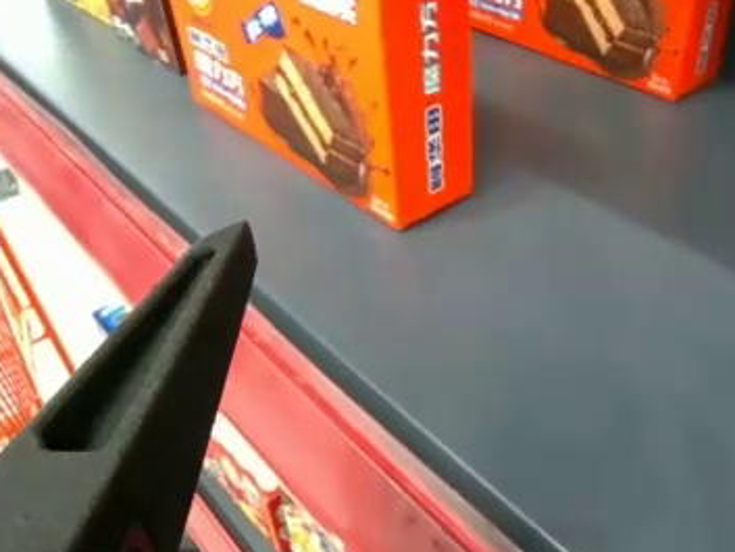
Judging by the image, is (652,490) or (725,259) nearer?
(652,490)

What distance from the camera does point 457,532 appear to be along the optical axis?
18.7cm

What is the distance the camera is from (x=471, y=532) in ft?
0.60

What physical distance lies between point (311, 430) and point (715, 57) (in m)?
0.32

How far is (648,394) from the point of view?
21.5cm

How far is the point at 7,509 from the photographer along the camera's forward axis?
75mm

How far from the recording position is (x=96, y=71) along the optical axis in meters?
0.43

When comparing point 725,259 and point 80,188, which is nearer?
point 725,259

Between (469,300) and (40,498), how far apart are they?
194mm

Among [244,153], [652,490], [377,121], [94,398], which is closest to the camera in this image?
[94,398]

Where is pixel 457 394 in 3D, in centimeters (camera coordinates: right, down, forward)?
(3.0, 3.9, 22.2)

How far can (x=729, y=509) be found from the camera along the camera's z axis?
18.3 centimetres

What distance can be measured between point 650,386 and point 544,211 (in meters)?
0.10

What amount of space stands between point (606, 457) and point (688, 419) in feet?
0.10

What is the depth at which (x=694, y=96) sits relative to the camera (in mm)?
367

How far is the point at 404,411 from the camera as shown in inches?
8.61

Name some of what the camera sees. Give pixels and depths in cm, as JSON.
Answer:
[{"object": "shelf", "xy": [644, 373], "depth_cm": 22.2}]

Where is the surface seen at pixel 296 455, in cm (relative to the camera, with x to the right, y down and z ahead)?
(-2.3, 6.3, 24.7)
